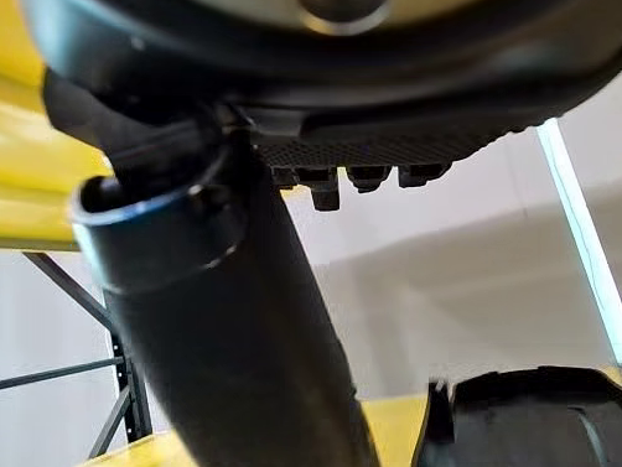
the point at (210, 426) depth (from camera): 7.3 cm.
line length the point at (229, 344) to the point at (210, 426): 1.8 cm.
farthest of the point at (615, 434) and the point at (530, 125): The point at (615, 434).
